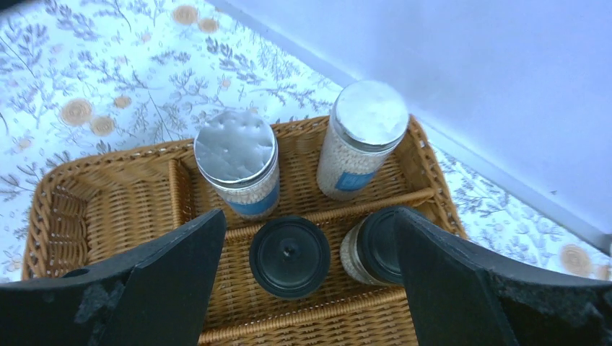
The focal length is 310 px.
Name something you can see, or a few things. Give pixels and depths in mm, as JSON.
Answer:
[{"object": "wicker tray", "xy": [109, 202], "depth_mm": 342}, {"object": "silver shaker lids", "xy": [235, 144], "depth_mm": 217}]

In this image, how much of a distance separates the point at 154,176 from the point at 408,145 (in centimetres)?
28.8

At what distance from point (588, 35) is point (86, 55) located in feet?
1.823

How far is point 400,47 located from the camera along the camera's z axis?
36.3 centimetres

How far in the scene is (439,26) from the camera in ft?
1.027

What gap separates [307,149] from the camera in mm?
371

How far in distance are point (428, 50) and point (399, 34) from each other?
1.45 inches

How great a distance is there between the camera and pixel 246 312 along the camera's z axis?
0.320m

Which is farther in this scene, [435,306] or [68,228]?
[68,228]

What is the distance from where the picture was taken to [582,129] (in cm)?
31.1

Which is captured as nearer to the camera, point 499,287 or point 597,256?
point 499,287

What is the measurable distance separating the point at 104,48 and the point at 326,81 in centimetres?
30.9

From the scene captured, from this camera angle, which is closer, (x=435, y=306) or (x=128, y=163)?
(x=435, y=306)

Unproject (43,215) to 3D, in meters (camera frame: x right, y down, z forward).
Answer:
(-0.243, 0.035, 0.283)

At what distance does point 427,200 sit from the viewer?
33.2cm

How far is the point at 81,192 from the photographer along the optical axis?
0.325 meters

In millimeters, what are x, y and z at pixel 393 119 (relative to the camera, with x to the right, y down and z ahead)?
(63, -43, 231)

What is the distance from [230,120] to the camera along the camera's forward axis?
0.222 metres
